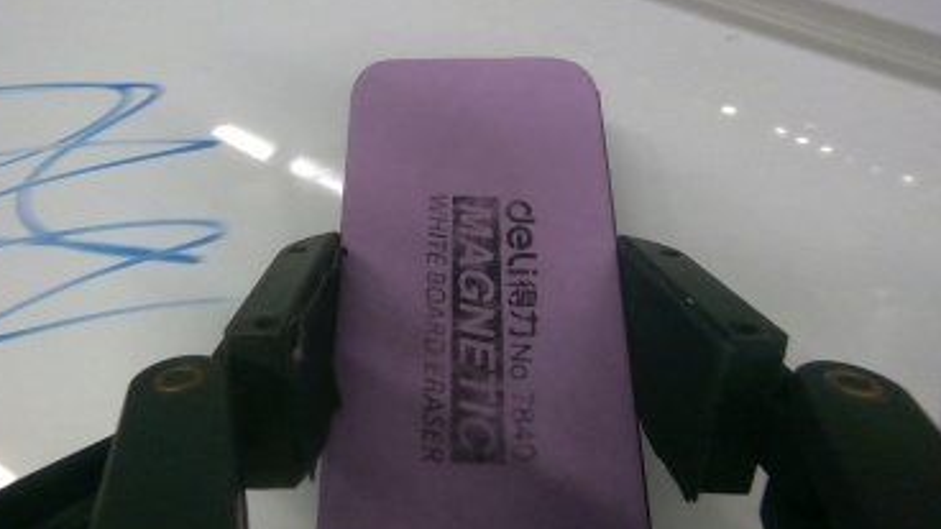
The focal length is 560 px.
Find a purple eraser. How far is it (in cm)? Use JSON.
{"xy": [484, 448], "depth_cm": 8.0}
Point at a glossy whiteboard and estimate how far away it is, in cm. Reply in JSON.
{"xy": [118, 77], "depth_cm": 15.2}
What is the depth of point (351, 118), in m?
0.100
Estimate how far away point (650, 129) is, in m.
0.142
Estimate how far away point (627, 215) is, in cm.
13.3
